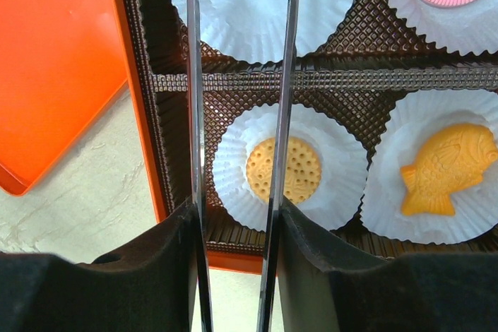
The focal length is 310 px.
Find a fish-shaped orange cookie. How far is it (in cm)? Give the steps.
Position in the image: (458, 152)
Endpoints: (407, 215), (481, 126)
Size in pixels = √((481 - 407)² + (215 - 126)²) = 116 px
Actual size ≈ 6.4 cm
Depth = focal length · actual size / size in pixels = 310 · 6.4 / 116 = 17.1 cm
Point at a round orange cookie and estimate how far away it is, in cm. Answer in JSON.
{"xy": [302, 173], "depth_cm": 19.4}
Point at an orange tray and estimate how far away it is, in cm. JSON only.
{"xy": [32, 74], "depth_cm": 21.5}
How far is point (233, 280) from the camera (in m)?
0.267
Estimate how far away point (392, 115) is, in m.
0.164
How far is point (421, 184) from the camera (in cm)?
17.9
